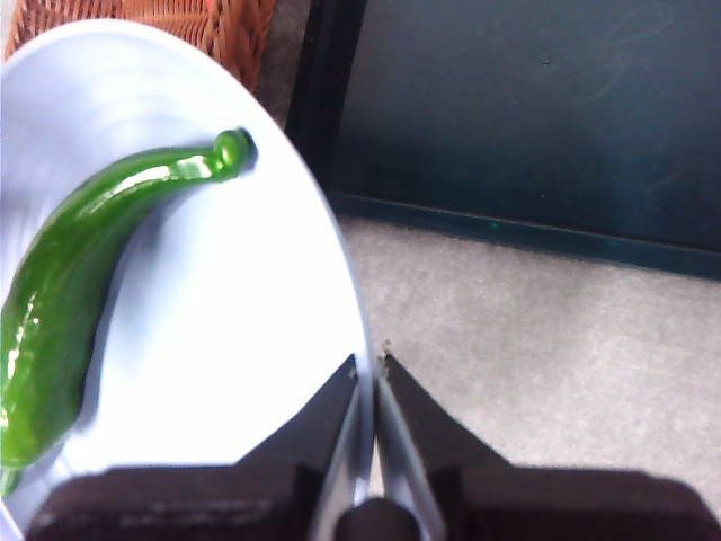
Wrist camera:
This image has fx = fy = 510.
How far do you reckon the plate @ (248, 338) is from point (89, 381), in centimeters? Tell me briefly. roughly 8 centimeters
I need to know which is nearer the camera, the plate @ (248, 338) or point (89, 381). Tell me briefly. Should be the plate @ (248, 338).
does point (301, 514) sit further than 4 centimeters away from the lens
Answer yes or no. yes
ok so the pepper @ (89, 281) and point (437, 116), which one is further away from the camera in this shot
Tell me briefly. Point (437, 116), by depth.
